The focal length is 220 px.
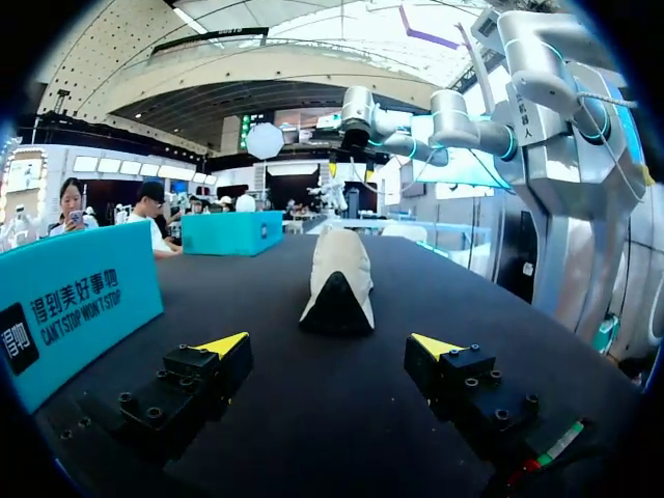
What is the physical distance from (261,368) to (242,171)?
7891 mm

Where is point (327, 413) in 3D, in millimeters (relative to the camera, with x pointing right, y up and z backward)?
(-2, -122, -136)

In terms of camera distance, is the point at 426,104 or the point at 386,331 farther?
the point at 426,104

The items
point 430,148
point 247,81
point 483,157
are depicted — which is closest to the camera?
point 430,148

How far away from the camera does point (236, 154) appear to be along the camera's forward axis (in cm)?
674.7

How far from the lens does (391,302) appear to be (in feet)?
1.147

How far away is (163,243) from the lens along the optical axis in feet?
4.646

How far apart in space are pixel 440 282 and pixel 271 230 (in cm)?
63.4

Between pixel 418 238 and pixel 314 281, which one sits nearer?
pixel 314 281

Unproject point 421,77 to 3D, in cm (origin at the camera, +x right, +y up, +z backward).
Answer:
(247.5, 478.1, -409.5)

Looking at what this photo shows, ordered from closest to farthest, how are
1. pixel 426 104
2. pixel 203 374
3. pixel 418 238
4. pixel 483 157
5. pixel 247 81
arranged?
1. pixel 203 374
2. pixel 483 157
3. pixel 418 238
4. pixel 247 81
5. pixel 426 104

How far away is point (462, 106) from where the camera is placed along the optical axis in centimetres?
45.8

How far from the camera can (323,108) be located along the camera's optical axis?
19.316 feet

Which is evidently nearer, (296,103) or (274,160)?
(296,103)

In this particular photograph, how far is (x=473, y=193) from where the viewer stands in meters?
3.295

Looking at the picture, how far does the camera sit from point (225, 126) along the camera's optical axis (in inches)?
250.93

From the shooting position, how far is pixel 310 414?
13.4 cm

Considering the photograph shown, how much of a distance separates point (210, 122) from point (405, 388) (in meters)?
8.626

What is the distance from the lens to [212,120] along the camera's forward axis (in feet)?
19.087

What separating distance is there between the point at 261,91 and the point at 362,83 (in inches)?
112.38

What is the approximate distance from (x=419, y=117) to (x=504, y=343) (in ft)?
6.665

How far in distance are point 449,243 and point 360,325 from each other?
12.691ft

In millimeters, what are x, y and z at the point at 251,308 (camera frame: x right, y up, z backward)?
(-119, -83, -312)
